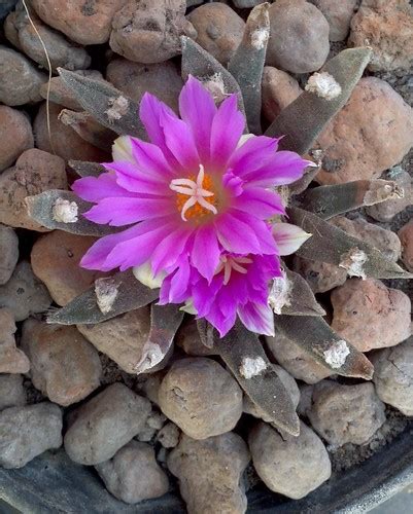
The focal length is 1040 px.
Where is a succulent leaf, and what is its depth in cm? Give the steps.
Pixel: (317, 106)
Edges: (280, 148), (367, 48)
Apparent size = √((367 - 280)² + (148 - 48)²) = 133 px
True size ≈ 2.9 cm
Distance from the camera = focal length × true size / apparent size = 1040 × 2.9 / 133 = 22.7 cm
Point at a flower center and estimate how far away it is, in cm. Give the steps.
Pixel: (195, 195)
Edges: (199, 218), (200, 164)
Apparent size = √((200 - 199)² + (218 - 164)²) = 54 px
True size ≈ 1.0 cm
Distance from the camera = focal length × true size / apparent size = 1040 × 1.0 / 54 = 19.3 cm
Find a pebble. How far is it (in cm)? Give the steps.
Pixel: (61, 362)
Edges: (27, 320), (88, 395)
Apparent size = √((88 - 27)² + (395 - 320)²) = 97 px
True size ≈ 2.4 cm
Distance from the camera = focal length × true size / apparent size = 1040 × 2.4 / 97 = 25.7 cm
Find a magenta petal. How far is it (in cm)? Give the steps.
Pixel: (129, 210)
Edges: (83, 215), (175, 207)
Apparent size = √((175 - 83)² + (215 - 207)²) = 92 px
True size ≈ 1.8 cm
Distance from the camera = focal length × true size / apparent size = 1040 × 1.8 / 92 = 20.3 cm
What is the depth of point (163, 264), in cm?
20.0
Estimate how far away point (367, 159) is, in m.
0.25
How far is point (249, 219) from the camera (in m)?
0.20
